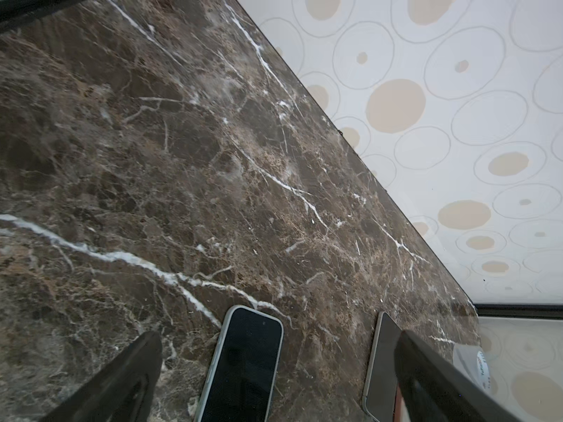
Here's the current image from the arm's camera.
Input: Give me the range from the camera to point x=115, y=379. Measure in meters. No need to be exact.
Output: 0.07 m
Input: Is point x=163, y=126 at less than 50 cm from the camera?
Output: Yes
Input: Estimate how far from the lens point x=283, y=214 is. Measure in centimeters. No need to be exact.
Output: 34 cm
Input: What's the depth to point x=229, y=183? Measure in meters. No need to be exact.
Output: 0.29 m
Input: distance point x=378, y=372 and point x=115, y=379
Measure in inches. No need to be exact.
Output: 16 in
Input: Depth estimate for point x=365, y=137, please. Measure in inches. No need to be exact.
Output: 21 in
